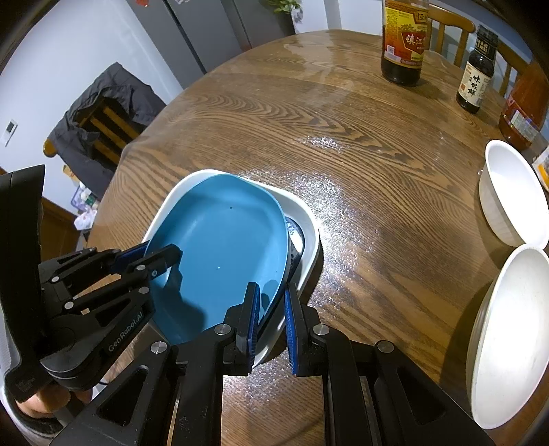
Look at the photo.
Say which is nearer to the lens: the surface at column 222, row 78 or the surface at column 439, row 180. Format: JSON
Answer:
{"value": "surface at column 439, row 180"}
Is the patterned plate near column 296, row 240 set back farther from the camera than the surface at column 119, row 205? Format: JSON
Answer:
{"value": false}
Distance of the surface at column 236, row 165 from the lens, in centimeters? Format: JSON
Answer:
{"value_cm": 21.4}
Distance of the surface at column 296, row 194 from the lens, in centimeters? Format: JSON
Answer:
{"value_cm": 18.5}
